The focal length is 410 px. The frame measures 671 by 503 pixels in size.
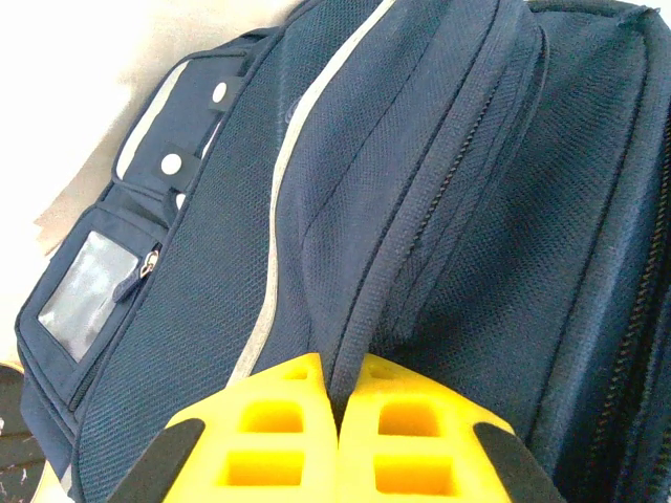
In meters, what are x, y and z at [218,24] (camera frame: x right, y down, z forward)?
(-0.105, -0.204, 0.368)

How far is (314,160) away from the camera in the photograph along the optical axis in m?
0.10

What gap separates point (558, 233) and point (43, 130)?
0.37 m

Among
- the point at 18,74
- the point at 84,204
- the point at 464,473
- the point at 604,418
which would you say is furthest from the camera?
the point at 84,204

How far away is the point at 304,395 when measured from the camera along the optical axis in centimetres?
7.1

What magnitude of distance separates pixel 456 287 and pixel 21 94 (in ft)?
1.12

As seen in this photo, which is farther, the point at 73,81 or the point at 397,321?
the point at 73,81

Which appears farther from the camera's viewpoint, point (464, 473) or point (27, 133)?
point (27, 133)

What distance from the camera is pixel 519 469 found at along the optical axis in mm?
53

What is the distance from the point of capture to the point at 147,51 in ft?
1.10

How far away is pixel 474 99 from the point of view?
79 mm

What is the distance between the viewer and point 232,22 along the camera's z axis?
377 mm

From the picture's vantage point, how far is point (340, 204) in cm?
9.8

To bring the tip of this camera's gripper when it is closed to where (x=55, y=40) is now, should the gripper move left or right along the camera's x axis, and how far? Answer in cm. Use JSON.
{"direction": "left", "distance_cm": 19.4}

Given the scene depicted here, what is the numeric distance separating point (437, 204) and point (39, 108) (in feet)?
1.14

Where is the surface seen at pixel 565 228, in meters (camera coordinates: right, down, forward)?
(0.051, -0.005, 0.090)

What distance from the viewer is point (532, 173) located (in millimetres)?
98

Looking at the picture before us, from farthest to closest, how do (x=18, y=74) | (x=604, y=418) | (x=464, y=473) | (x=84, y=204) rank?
(x=84, y=204)
(x=18, y=74)
(x=604, y=418)
(x=464, y=473)

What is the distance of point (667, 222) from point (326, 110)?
0.267ft

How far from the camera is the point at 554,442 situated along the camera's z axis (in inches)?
2.94

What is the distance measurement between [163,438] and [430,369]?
5.6 centimetres

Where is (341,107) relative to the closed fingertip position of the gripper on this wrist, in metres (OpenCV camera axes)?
(0.001, -0.066, 0.010)

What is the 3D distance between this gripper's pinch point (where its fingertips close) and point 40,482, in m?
0.36

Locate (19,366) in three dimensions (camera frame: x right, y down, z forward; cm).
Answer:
(-27.4, 10.1, 35.3)

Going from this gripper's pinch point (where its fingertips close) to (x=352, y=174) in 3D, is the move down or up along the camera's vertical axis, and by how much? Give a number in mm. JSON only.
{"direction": "up", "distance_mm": 48}

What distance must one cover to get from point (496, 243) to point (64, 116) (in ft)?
1.17
